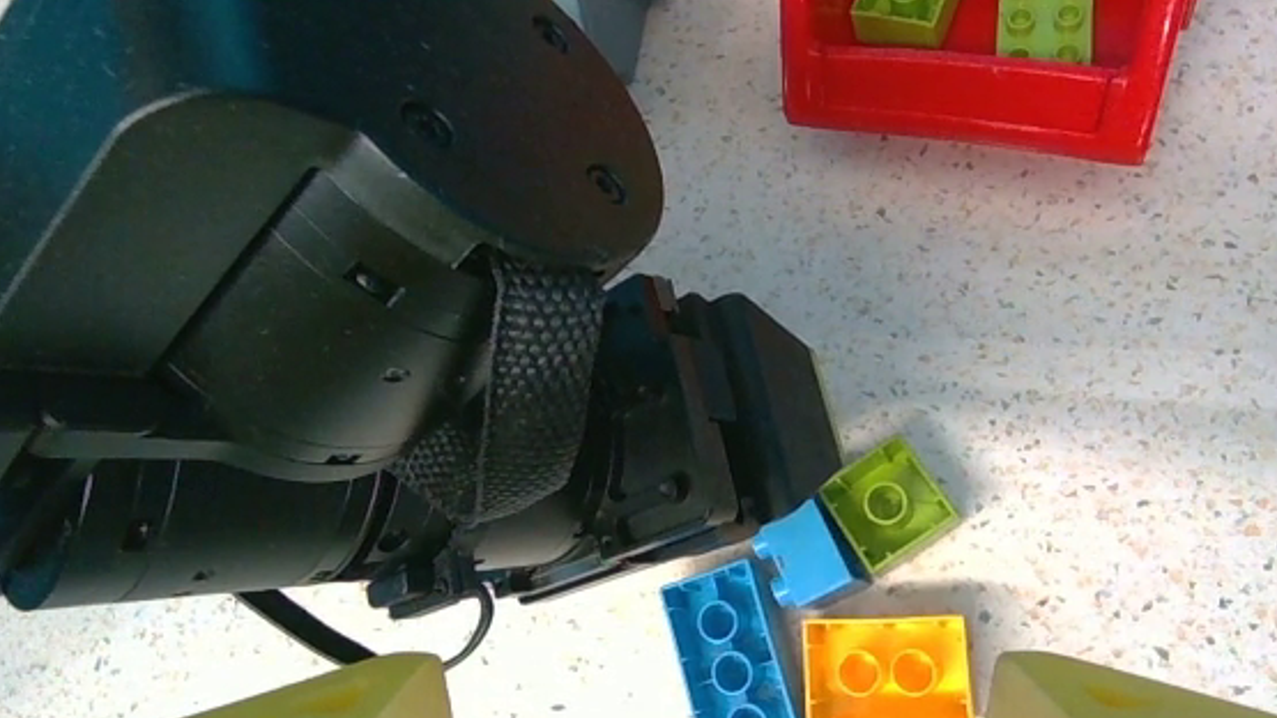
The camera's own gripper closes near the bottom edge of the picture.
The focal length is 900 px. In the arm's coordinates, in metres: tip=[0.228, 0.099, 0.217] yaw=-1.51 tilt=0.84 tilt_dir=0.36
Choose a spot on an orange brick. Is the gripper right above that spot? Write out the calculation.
Orange brick: pixel (884, 673)
Spot straight below the gripper: (915, 680)
Error right in the picture ≈ -0.009 m
Error up in the picture ≈ 0.002 m
Picture right, in the arm's axes = (cos(yaw), sin(yaw)) = (cos(-1.51), sin(-1.51)) = (0.061, -0.998)
Picture up, in the arm's axes = (-sin(yaw), cos(yaw)) = (0.998, 0.061)
Move = error right * picture right + error up * picture up = -0.009 * (0.061, -0.998) + 0.002 * (0.998, 0.061) = (0.001, 0.009) m
New position = tip + move = (0.228, 0.099) + (0.001, 0.009) = (0.229, 0.108) m
Distance to move = sqrt(0.001^2 + 0.009^2) = 0.009 m
Lined up (within 0.02 m)? 0.009 < 0.02, so yes
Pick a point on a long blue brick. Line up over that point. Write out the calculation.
Long blue brick: pixel (739, 673)
Spot straight below the gripper: (915, 680)
Error right in the picture ≈ -0.054 m
Error up in the picture ≈ 0.002 m
Picture right, in the arm's axes = (cos(yaw), sin(yaw)) = (cos(-1.51), sin(-1.51)) = (0.061, -0.998)
Picture up, in the arm's axes = (-sin(yaw), cos(yaw)) = (0.998, 0.061)
Move = error right * picture right + error up * picture up = -0.054 * (0.061, -0.998) + 0.002 * (0.998, 0.061) = (-0.001, 0.054) m
New position = tip + move = (0.228, 0.099) + (-0.001, 0.054) = (0.227, 0.153) m
Distance to move = sqrt((-0.001)^2 + 0.054^2) = 0.054 m
Already lined up (within 0.02 m)? 0.054 >= 0.02, so no
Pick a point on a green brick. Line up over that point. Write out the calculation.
Green brick: pixel (891, 505)
Spot straight below the gripper: (915, 680)
Error right in the picture ≈ -0.004 m
Error up in the picture ≈ 0.051 m
Picture right, in the arm's axes = (cos(yaw), sin(yaw)) = (cos(-1.51), sin(-1.51)) = (0.061, -0.998)
Picture up, in the arm's axes = (-sin(yaw), cos(yaw)) = (0.998, 0.061)
Move = error right * picture right + error up * picture up = -0.004 * (0.061, -0.998) + 0.051 * (0.998, 0.061) = (0.051, 0.007) m
New position = tip + move = (0.228, 0.099) + (0.051, 0.007) = (0.279, 0.106) m
Distance to move = sqrt(0.051^2 + 0.007^2) = 0.051 m
Already lined up (within 0.02 m)? 0.051 >= 0.02, so no
